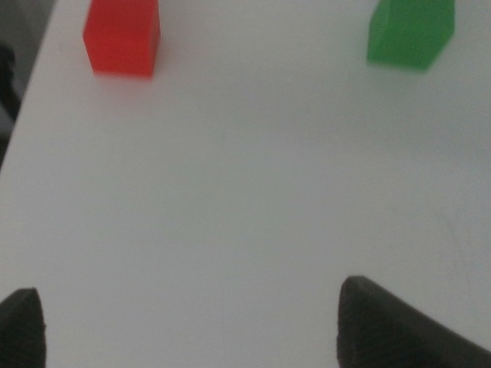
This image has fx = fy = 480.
### To tow the red cube near (123, 38) over to the green cube near (411, 31), which way should the robot drag it, left or right?
Right

### Which side of the frame should the arm head for if it wants to touch the green cube near (411, 31): right or left?
Right

### A card covers exactly one half of the image, right or left. Which half must it be if the red cube near (123, 38) is showing?
Right

